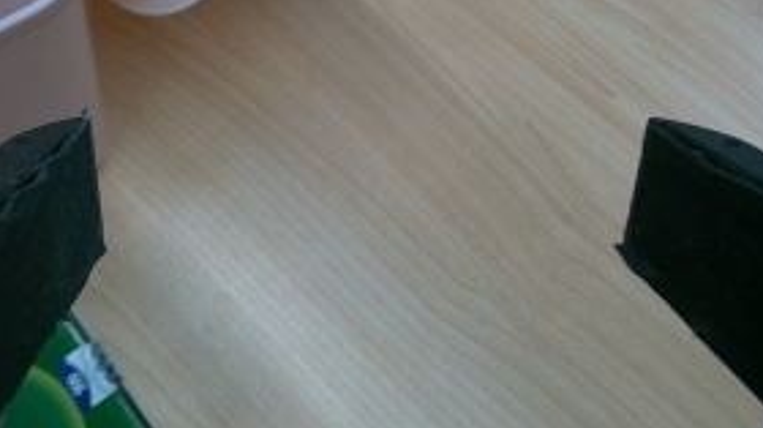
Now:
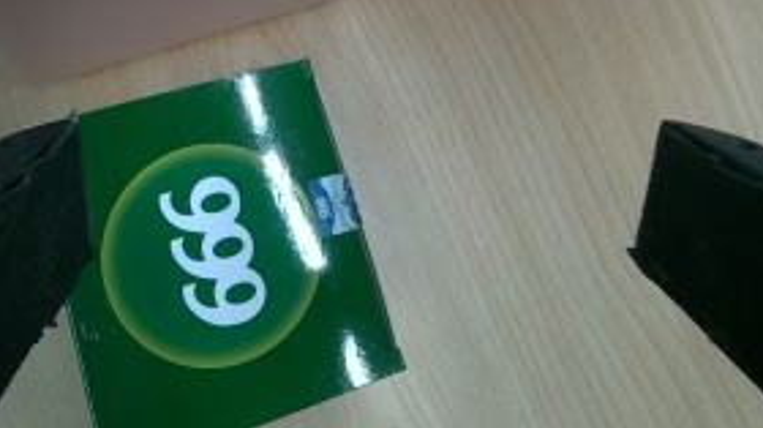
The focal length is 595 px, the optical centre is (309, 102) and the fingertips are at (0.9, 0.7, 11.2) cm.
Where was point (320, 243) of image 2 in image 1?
[83, 418]
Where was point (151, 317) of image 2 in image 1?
out of view
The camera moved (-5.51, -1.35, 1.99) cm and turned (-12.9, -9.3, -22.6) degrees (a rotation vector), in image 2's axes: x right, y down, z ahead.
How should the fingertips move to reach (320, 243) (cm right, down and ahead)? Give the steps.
In image 1: (83, 418)
Lens distortion: small
With the camera's turn undone = (83, 418) rotated by (12.9, 9.3, 22.6) degrees = (132, 176)
Disparity in x = 132 - 320 = -188 px
Pixels from centre = 132 - 309 = -177 px
Depth = (focal length * move right - pixels from centre * move ahead) / disparity = (595 * (-5.51) - (-177) * 1.99) / (-188) = (-3278.45 - (-352.23)) / (-188) = -2926.22 / (-188) = 15.6 cm
Right of the camera = (x - centre x) * depth / focal length = (320 - 309) * 15.6 / 595 = 0.3 cm
Down from the camera = (y - centre y) * depth / focal length = (243 - 102) * 15.6 / 595 = 3.7 cm
From the fingertips = (right, down, depth) - fingertips = (0.3, 3.7, 15.6) - (0.9, 0.7, 11.2) = (-0.6, 3.0, 4.4) cm
Between the fingers? no
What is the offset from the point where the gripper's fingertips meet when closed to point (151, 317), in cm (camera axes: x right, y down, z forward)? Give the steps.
In image 1: out of view, so can't triangulate
Estimated depth: about 14.1 cm
Right of the camera = (x - centre x) * depth / focal length = (151 - 309) * 14.1 / 595 = -3.7 cm
Down from the camera = (y - centre y) * depth / focal length = (317 - 102) * 14.1 / 595 = 5.1 cm
From the fingertips = (right, down, depth) - fingertips = (-3.7, 5.1, 14.1) - (0.9, 0.7, 11.2) = (-4.6, 4.4, 2.9) cm
Between the fingers? no
